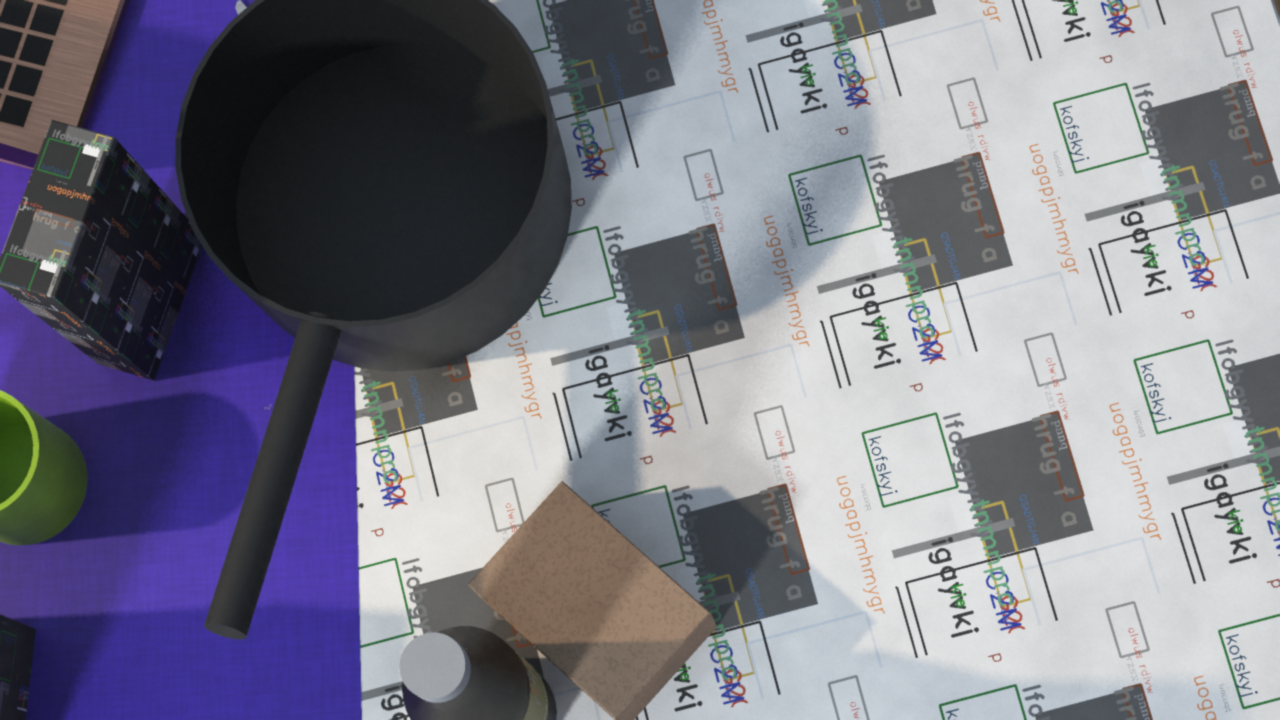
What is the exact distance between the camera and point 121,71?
58.87 inches

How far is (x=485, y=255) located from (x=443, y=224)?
3.0cm

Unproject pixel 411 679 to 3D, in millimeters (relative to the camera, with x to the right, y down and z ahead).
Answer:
(-103, 144, 1168)

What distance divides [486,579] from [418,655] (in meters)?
0.181

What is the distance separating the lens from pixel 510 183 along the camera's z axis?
57.32 inches

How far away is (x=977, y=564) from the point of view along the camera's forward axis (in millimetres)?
1390

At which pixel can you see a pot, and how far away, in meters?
[366,205], 1.460 meters

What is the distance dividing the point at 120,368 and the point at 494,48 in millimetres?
274

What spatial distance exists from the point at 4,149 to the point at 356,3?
0.205 meters

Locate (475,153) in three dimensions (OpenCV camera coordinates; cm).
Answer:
(-9.3, -11.7, 146.2)

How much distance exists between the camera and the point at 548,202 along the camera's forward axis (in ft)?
4.459

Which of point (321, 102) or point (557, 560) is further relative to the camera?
point (321, 102)

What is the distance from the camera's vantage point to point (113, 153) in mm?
1294

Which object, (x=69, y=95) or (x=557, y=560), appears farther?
(x=69, y=95)

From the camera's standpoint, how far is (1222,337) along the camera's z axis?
1.407 metres

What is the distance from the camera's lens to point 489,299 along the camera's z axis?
136.5cm

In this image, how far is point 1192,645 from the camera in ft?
4.496
